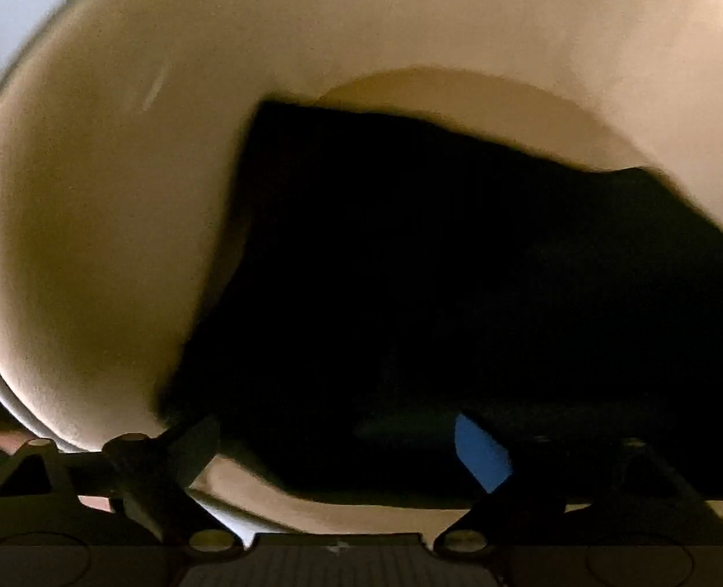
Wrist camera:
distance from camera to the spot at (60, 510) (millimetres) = 55
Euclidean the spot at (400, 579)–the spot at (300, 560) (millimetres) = 15
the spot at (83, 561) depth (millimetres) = 45
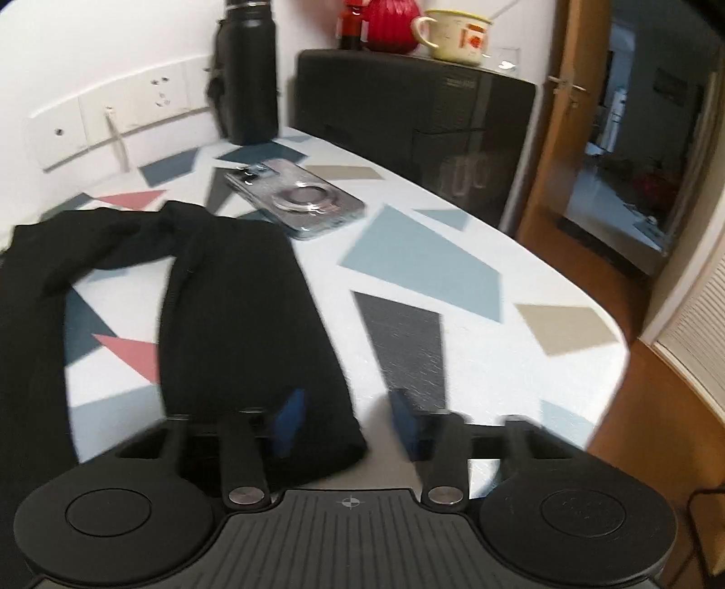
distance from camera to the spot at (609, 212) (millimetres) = 1898
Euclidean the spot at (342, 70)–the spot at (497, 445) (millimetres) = 498
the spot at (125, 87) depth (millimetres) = 337
